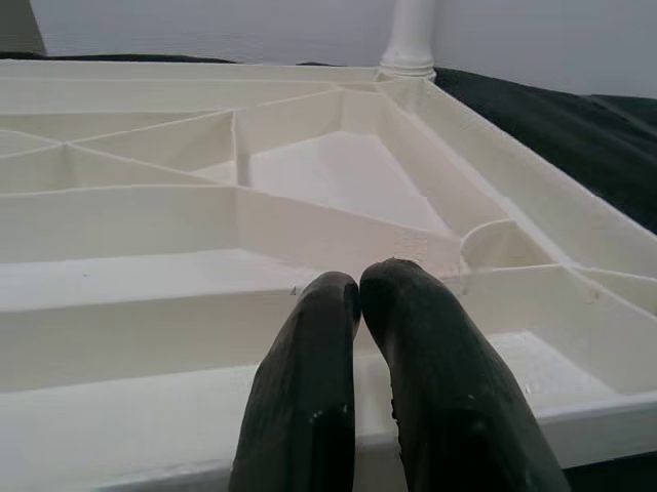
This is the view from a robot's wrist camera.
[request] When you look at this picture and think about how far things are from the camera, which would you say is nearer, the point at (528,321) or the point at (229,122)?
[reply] The point at (528,321)
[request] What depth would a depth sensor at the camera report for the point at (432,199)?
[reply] 23.3 cm
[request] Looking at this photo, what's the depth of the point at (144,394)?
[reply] 12.1 cm
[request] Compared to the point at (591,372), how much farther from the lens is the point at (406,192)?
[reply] 11.6 cm
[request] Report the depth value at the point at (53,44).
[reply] 45.5 cm
